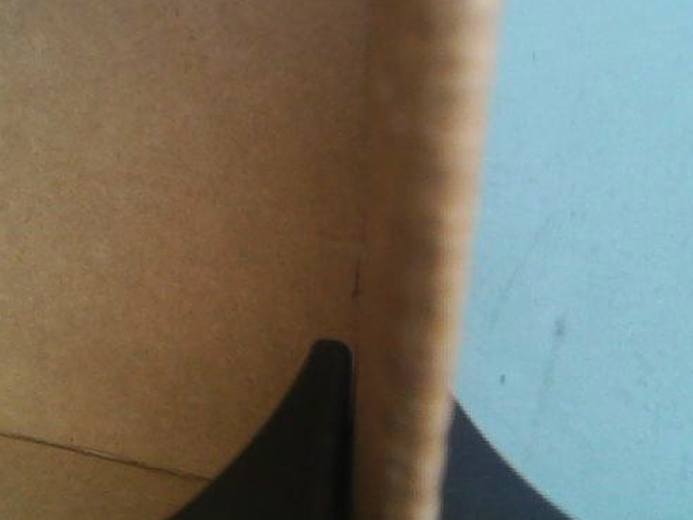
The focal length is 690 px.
Question: Find the depth of point column 662, row 76.
A: 17.1 cm
B: 35.3 cm
C: 8.3 cm
D: 4.0 cm
Answer: B: 35.3 cm

Question: Length of the straight line joining point column 630, row 24 and point column 326, row 419?
A: 54.8 cm
B: 89.1 cm
C: 144.9 cm
D: 33.7 cm
Answer: D: 33.7 cm

Question: From where this photo was taken, how far away is point column 552, row 176?
A: 162.2 cm
B: 74.7 cm
C: 352.0 cm
D: 34.4 cm
Answer: D: 34.4 cm

Question: Let me know the depth of point column 637, row 113.
A: 67.3 cm
B: 129.6 cm
C: 249.6 cm
D: 35.0 cm
Answer: D: 35.0 cm

Question: In this picture, how far from the camera is point column 326, row 419?
A: 3.3 cm
B: 9.3 cm
C: 5.6 cm
Answer: B: 9.3 cm

Question: Distance between point column 637, row 113 and point column 517, row 227 please
A: 5.7 cm
B: 8.8 cm
Answer: B: 8.8 cm

Question: Taking depth into account, what's the distance between point column 620, row 113 and point column 552, row 176?
A: 34.9 cm
B: 5.0 cm
C: 18.2 cm
D: 9.5 cm
Answer: B: 5.0 cm

Question: Camera distance of point column 517, row 227?
A: 20.2 cm
B: 12.0 cm
C: 34.0 cm
D: 7.1 cm
Answer: C: 34.0 cm

